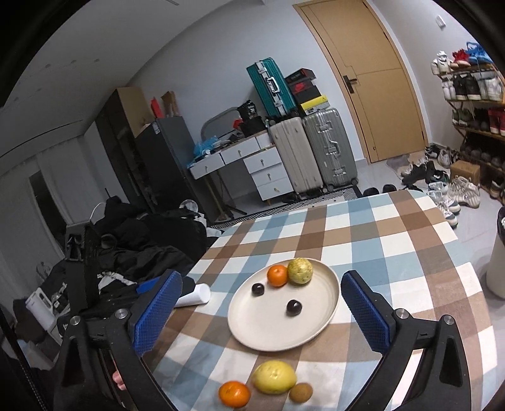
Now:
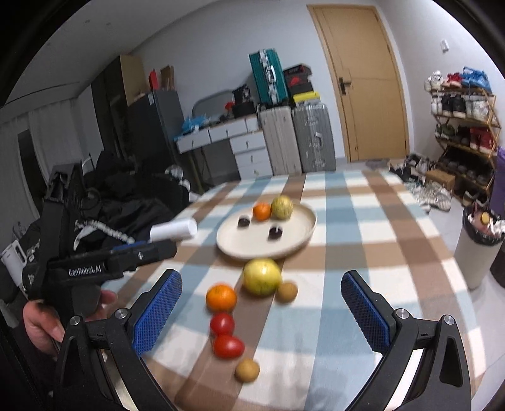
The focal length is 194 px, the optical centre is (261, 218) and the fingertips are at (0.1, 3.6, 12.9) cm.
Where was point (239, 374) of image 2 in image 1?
out of view
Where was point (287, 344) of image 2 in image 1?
out of view
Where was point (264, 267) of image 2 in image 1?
[275, 374]
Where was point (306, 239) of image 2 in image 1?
[328, 318]
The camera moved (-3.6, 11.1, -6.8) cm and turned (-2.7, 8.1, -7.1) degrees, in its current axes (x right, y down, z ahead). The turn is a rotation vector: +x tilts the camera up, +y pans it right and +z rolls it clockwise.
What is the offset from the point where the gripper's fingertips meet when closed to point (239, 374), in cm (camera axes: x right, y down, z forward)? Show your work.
Match in image 1: out of view, so can't triangulate
Estimated depth ≈ 14.9 cm
Right of the camera ≈ -2.2 cm
Down from the camera ≈ 15.9 cm
From the fingertips = (right, down, depth) − fingertips = (-2.2, 15.9, 14.9) − (0.1, 3.6, 12.9) = (-2.3, 12.3, 2.0) cm
Between the fingers? no
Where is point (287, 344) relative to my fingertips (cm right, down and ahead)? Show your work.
Match in image 1: out of view, so can't triangulate
Estimated depth ≈ 18.7 cm
Right of the camera ≈ 3.0 cm
Down from the camera ≈ 14.5 cm
From the fingertips = (right, down, depth) − fingertips = (3.0, 14.5, 18.7) − (0.1, 3.6, 12.9) = (2.9, 10.9, 5.8) cm
Between the fingers? no
